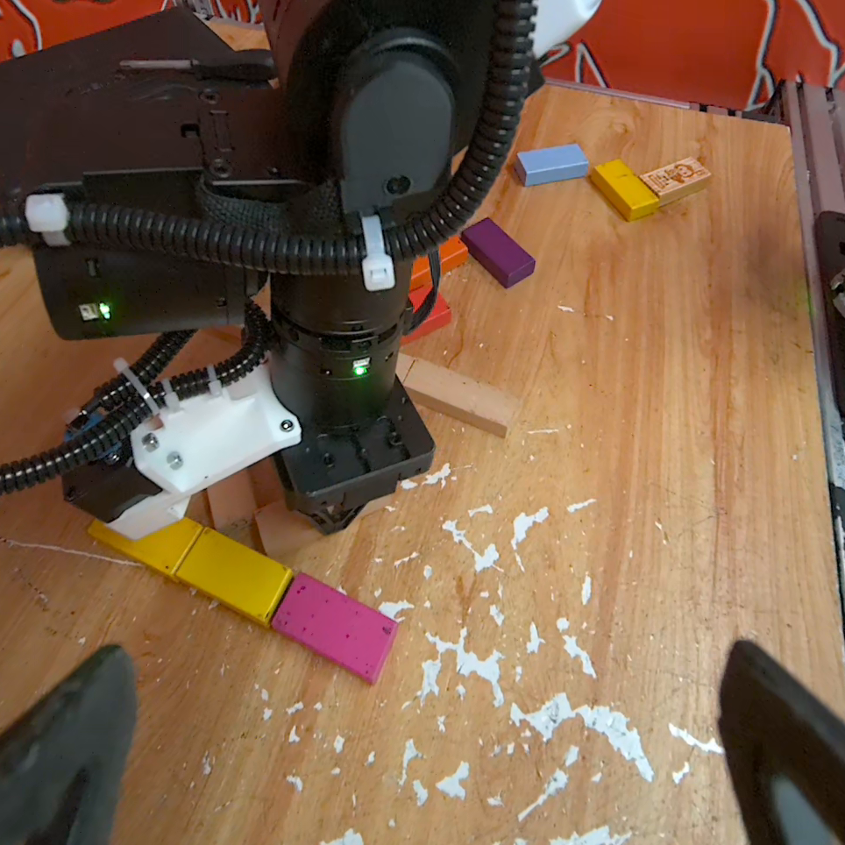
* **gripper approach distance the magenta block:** 6.0 inches
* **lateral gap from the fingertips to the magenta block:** Left: 1.9 inches
